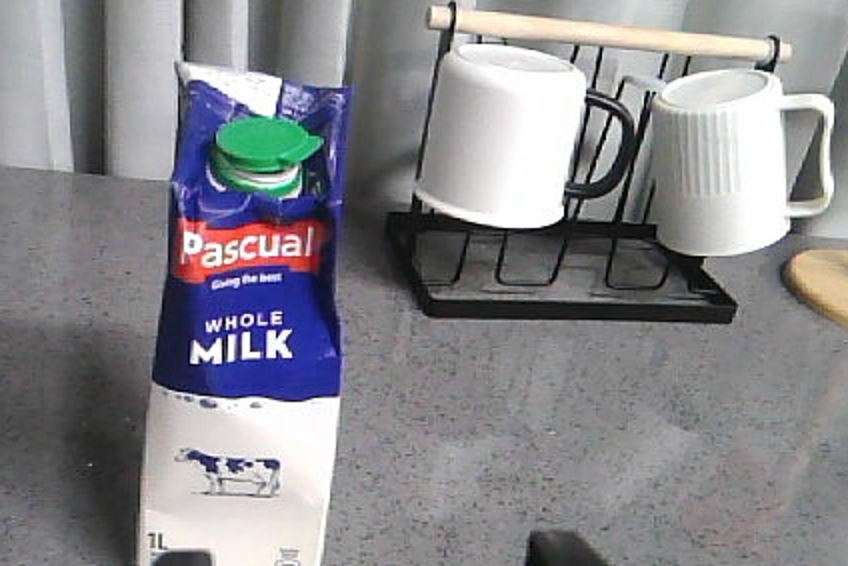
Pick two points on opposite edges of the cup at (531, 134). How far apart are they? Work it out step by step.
Real size ≈ 10.1 cm
Edge pixels: (513, 226), (547, 55)
Size in pixels = √((547 - 513)² + (226 - 55)²) = 174 px
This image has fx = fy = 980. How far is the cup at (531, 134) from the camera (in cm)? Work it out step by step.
Depth = focal length × real size / size in pixels = 980 × 10.1 / 174 = 56.9 cm
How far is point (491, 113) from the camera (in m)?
0.553
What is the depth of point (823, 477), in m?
0.549
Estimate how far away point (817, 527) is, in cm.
51.0
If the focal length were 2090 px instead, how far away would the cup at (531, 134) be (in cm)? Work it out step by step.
Depth = focal length × real size / size in pixels = 2090 × 10.1 / 174 = 121.3 cm
